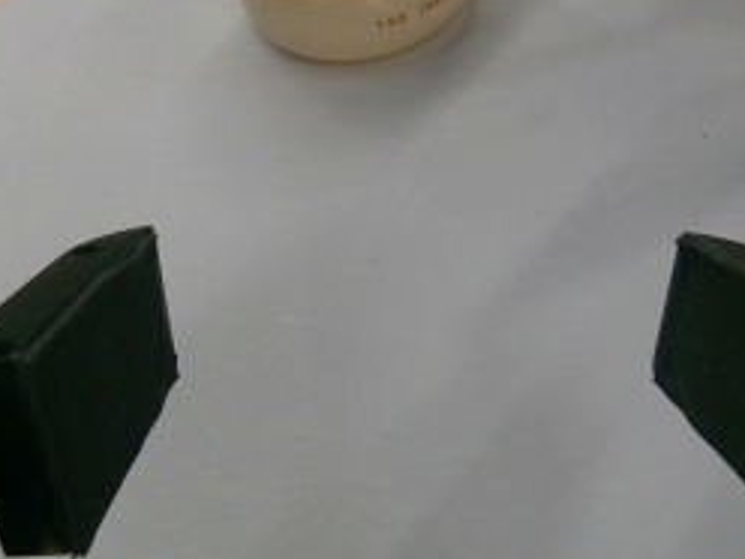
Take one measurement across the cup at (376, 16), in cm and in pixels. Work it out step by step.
True size ≈ 8.2 cm
Edges: (250, 16), (455, 16)
Size in the image = 455 − 250 = 205 px
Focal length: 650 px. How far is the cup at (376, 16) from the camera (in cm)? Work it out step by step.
Distance = focal length × true size / size in the image = 650 × 8.2 / 205 = 26.0 cm
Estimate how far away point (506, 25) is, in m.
0.268
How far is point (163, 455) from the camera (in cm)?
19.7
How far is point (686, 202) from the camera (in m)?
0.213
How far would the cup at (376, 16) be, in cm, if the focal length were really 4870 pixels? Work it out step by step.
Distance = focal length × true size / size in the image = 4870 × 8.2 / 205 = 194.8 cm
